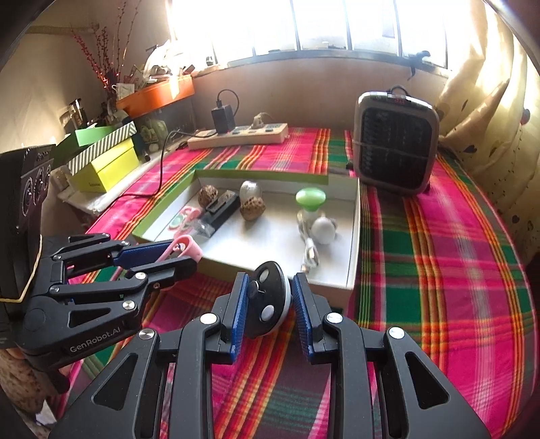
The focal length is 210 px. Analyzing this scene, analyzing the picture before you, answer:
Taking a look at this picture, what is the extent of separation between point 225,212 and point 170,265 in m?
0.126

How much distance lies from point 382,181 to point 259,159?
0.222 meters

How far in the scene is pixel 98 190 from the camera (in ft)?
1.405

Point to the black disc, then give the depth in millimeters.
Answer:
(268, 300), 109 millimeters

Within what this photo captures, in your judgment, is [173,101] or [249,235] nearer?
[249,235]

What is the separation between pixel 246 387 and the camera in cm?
11.9

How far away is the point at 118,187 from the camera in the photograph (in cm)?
42.2

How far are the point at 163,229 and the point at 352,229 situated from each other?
23.8cm

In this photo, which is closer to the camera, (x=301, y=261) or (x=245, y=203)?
(x=301, y=261)

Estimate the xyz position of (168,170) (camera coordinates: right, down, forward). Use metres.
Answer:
(-0.223, -0.125, 0.415)

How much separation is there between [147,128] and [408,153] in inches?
27.44

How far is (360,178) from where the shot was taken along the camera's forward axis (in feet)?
0.889

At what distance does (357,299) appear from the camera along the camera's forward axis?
15.9cm

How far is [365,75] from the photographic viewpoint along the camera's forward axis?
1.260 feet

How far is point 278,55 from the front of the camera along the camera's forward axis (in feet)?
1.425

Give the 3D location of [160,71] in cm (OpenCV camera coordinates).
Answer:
(-30.5, -44.0, 40.6)

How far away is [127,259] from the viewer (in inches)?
5.22

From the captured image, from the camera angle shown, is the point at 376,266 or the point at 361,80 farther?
the point at 361,80
